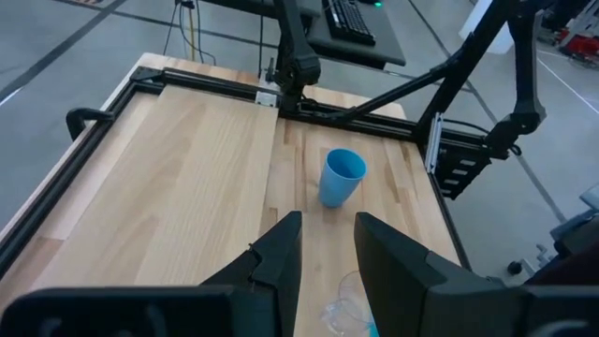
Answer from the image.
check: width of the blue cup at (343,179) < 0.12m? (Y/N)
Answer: Y
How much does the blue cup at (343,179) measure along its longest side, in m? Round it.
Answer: 0.12m
